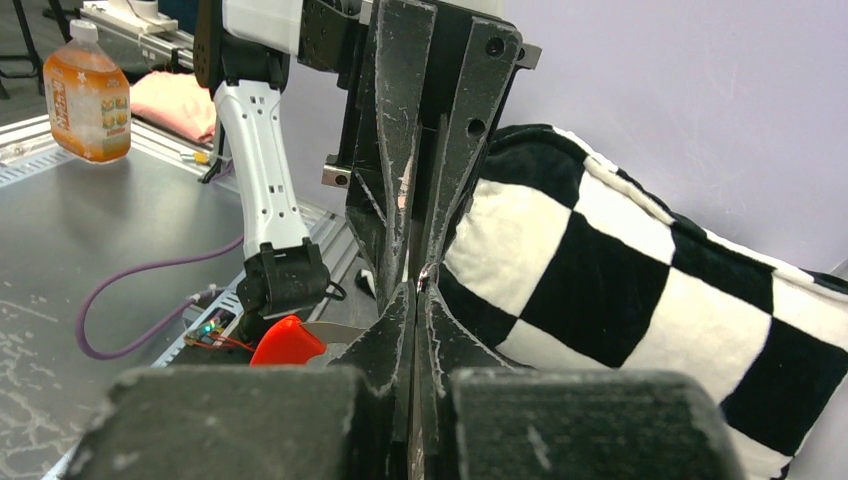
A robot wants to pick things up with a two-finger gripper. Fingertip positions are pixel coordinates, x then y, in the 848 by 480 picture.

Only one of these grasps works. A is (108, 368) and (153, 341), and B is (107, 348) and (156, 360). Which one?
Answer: B

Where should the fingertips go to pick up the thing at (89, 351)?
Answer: [[122, 335], [141, 375]]

